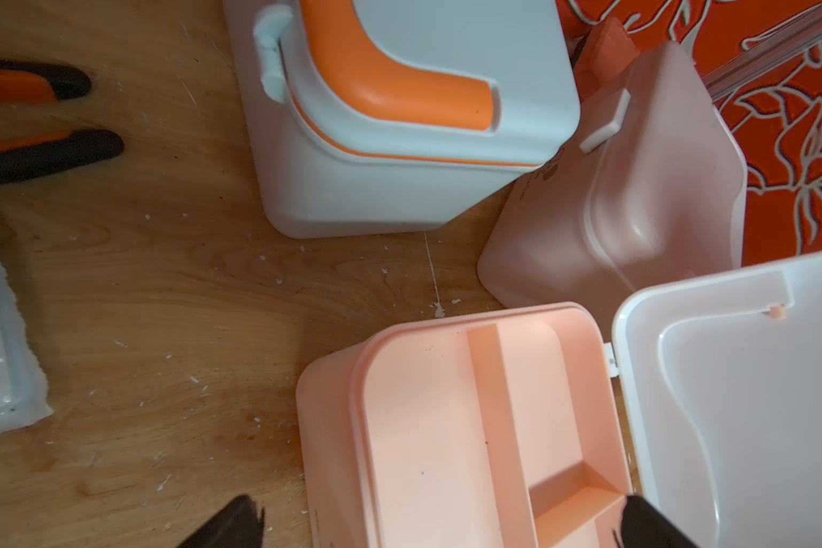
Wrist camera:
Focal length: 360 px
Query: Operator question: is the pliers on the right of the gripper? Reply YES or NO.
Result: NO
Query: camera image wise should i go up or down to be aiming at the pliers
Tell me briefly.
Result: Up, in the camera frame.
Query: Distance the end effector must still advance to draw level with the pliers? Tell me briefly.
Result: That'd be 0.143 metres.
